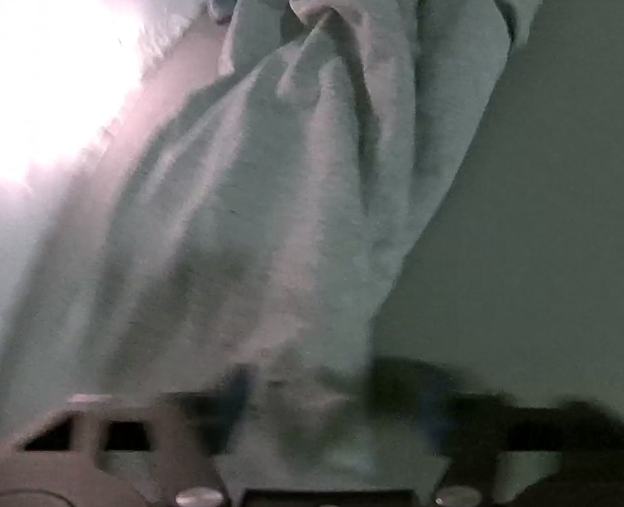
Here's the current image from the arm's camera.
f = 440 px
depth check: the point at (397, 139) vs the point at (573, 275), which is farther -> The point at (397, 139).
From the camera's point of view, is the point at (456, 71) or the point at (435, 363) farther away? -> The point at (456, 71).
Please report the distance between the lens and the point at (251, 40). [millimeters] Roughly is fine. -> Around 323mm.
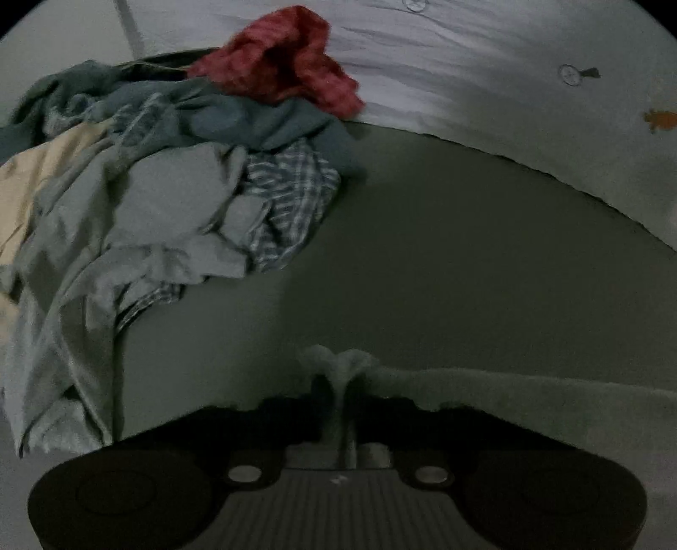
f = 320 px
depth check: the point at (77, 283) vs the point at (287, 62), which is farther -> The point at (287, 62).
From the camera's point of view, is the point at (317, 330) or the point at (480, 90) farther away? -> The point at (480, 90).
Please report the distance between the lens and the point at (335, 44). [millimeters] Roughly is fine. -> Around 305mm.
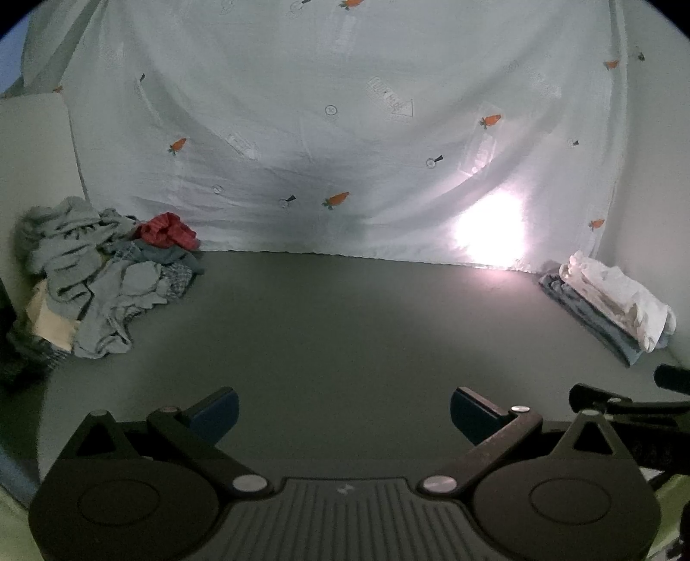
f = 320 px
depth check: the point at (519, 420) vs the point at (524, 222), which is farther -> The point at (524, 222).
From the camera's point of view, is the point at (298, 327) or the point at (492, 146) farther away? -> The point at (492, 146).
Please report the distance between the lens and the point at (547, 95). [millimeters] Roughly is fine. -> Around 616mm.
